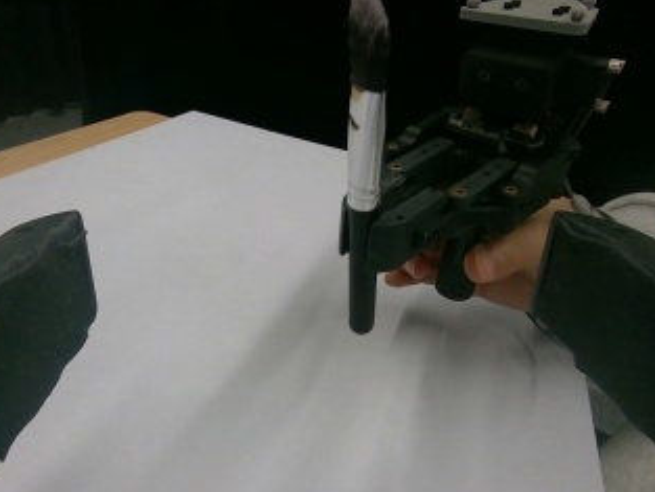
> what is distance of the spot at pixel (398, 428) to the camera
0.246 m
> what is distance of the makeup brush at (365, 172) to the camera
0.158 m
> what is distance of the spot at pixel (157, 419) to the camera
0.222 m
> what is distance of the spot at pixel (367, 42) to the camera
0.127 m
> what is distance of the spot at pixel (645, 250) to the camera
0.074 m
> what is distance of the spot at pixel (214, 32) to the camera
1.100 m
